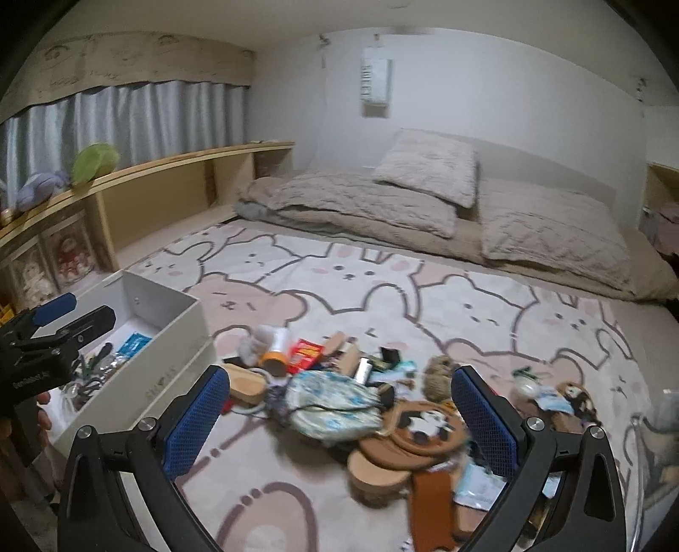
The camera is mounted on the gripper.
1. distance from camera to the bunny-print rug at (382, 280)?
63.5 centimetres
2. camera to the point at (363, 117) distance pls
104.0 centimetres
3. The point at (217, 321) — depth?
49.0 centimetres
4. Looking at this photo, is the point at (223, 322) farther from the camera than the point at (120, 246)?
No
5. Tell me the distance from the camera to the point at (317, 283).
62.8 centimetres
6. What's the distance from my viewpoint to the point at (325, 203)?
86.3 centimetres
